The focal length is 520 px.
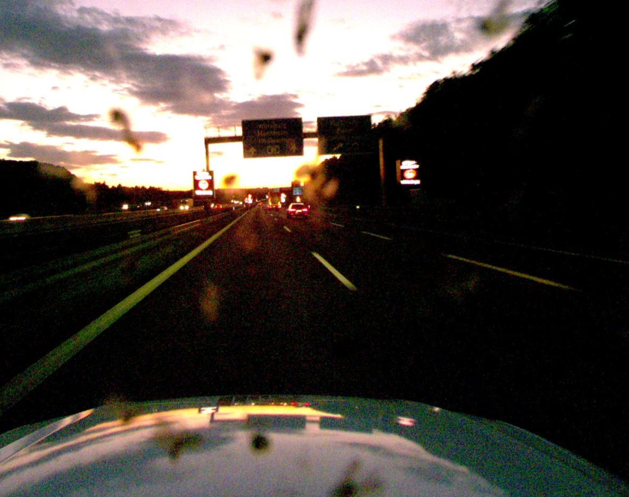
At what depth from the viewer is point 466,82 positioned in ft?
140

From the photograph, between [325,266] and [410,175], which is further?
[410,175]

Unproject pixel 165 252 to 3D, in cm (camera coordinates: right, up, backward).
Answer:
(-426, -13, -1444)

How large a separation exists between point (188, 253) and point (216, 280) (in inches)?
235

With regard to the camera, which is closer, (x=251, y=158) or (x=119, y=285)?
(x=119, y=285)

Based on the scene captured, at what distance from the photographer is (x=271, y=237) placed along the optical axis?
23.1m

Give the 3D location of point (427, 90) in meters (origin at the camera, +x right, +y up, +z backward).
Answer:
(11.42, 15.94, -53.23)

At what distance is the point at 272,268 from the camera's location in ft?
39.6

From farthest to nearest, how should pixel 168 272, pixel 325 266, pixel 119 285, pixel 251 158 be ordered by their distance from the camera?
pixel 251 158 → pixel 325 266 → pixel 168 272 → pixel 119 285

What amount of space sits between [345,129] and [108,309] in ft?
135

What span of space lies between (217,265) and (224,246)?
554 centimetres

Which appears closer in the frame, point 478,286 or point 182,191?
point 478,286

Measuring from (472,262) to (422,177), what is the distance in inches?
1226

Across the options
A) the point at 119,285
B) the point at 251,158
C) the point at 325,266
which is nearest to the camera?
the point at 119,285

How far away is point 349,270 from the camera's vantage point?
11.7 m

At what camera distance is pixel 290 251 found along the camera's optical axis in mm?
16175

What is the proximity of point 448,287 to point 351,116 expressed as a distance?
39.0 m

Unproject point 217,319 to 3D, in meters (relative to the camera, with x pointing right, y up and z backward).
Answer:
(-1.29, -0.93, -6.86)

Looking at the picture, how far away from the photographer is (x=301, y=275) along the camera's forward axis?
10.9 m

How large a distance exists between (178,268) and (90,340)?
20.9 ft

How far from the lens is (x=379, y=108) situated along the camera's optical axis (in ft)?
152

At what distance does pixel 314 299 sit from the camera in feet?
27.3

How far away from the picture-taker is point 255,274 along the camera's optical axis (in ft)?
36.3
